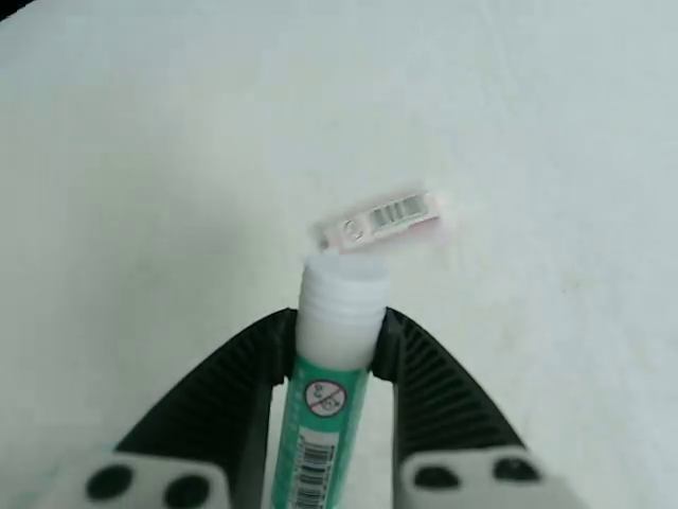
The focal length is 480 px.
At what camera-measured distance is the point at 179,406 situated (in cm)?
9.3

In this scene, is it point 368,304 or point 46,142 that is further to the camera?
point 46,142

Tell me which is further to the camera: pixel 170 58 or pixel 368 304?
pixel 170 58

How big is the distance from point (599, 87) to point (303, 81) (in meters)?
0.14

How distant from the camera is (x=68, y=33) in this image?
0.968 ft

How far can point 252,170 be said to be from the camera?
0.27 metres

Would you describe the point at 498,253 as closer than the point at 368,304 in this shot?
No

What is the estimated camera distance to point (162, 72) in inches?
11.02

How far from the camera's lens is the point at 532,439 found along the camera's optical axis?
9.51 inches

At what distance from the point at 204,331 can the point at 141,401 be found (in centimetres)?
6.4

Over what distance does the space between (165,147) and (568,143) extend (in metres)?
0.22

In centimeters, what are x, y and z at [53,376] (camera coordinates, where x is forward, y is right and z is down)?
(31.5, -18.3, 8.4)

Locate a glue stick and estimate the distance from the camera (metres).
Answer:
(323,424), 0.131 metres

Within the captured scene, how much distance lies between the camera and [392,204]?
0.25 metres

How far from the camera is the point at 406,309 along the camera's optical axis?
25.3 cm

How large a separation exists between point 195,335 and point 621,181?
0.784ft

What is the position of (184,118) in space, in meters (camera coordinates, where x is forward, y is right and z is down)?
(0.278, -0.086, -0.075)

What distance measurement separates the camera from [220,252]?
0.28 meters
